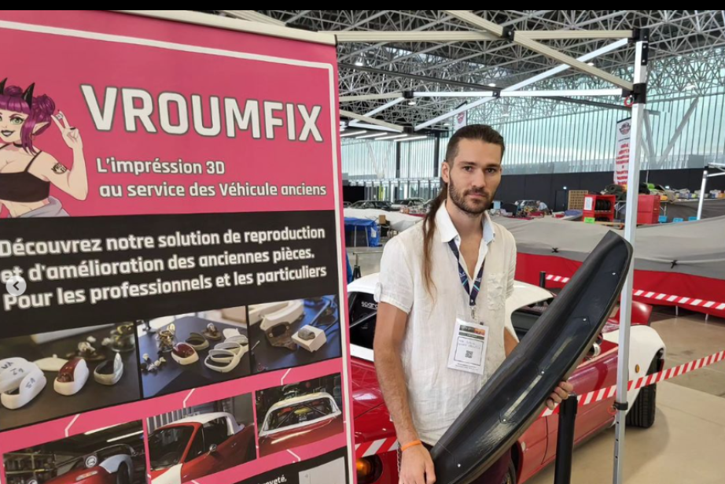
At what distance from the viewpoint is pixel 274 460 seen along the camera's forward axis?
1.31 meters

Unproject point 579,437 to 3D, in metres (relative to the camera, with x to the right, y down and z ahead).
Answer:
(1.52, 1.36, 3.03)

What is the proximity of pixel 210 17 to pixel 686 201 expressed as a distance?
1831 centimetres

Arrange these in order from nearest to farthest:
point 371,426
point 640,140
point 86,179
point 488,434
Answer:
1. point 86,179
2. point 488,434
3. point 371,426
4. point 640,140

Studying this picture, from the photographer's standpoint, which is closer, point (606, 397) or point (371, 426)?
point (371, 426)

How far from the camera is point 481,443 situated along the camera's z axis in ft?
4.02

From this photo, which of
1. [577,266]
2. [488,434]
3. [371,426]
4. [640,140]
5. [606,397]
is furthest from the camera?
[577,266]

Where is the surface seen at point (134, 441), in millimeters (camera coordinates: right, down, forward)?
(-573, 499, 1086)

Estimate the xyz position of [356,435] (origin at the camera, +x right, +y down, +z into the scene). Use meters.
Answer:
(-0.03, 0.87, 1.94)

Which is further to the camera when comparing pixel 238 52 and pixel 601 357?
pixel 601 357

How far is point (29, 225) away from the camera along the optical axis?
0.95m

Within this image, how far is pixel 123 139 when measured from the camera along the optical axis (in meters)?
1.04

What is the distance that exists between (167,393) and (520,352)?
1021 mm

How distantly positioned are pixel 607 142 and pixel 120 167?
108ft

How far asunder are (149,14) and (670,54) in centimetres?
2773

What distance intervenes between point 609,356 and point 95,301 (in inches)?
132

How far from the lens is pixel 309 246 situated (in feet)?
4.38

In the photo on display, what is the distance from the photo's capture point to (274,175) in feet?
4.11

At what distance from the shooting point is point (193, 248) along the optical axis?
1.14 metres

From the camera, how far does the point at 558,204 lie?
96.1 ft

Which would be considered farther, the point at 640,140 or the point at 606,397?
the point at 606,397

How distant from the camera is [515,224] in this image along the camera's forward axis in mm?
9562

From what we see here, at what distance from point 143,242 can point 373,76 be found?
89.5 feet
